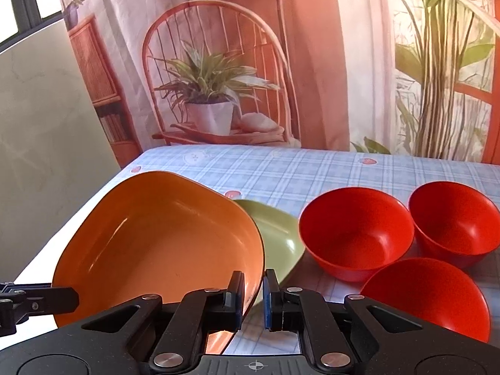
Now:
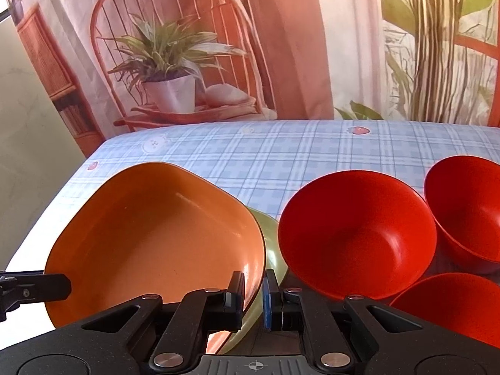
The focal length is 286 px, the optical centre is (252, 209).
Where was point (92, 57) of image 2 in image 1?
[140, 73]
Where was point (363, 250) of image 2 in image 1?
[361, 248]
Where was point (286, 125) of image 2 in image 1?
[309, 153]
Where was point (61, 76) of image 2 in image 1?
[107, 85]
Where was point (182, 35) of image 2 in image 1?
[227, 67]
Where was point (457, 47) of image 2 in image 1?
[456, 94]
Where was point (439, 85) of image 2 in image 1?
[440, 127]
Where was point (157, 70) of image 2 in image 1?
[201, 93]
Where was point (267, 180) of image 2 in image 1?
[290, 194]
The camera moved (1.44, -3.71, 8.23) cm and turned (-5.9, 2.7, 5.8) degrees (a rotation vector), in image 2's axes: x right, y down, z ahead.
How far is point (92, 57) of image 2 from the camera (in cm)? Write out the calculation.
Same point in image 1: (140, 73)
Lens distortion: too large to triangulate
Estimated depth ≈ 57.0 cm
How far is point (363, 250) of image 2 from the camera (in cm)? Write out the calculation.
Same point in image 1: (361, 248)
Lens distortion: too large to triangulate
Estimated depth ≈ 23.9 cm
